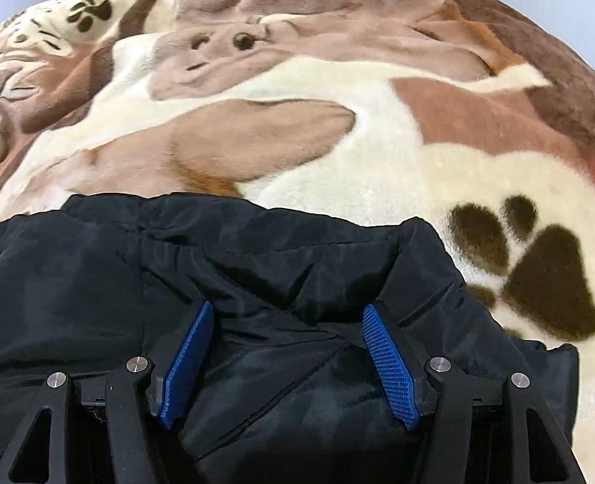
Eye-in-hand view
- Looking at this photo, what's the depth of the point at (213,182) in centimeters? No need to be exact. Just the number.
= 20
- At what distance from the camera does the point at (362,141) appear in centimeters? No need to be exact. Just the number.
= 20
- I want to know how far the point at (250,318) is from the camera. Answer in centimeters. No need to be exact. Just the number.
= 13
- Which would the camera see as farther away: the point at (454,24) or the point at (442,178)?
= point at (454,24)
